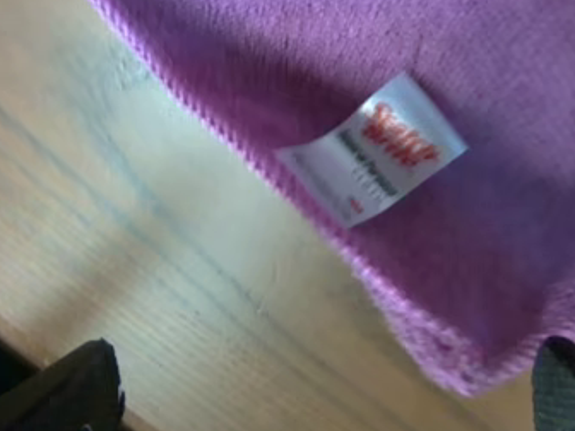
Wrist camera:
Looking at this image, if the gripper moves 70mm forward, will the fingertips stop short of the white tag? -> No.
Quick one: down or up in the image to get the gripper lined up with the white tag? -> Up.
